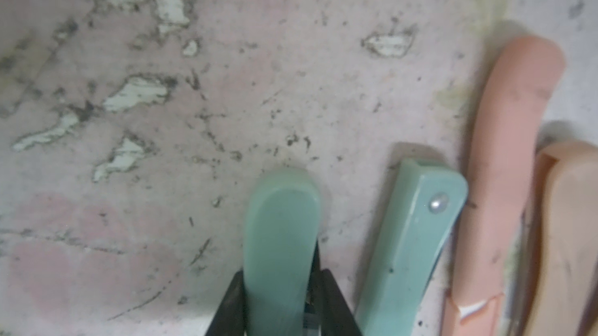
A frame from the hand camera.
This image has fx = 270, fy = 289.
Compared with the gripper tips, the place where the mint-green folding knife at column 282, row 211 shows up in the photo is higher.
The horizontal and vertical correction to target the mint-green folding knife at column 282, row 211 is 0.1 cm left and 3.1 cm up.
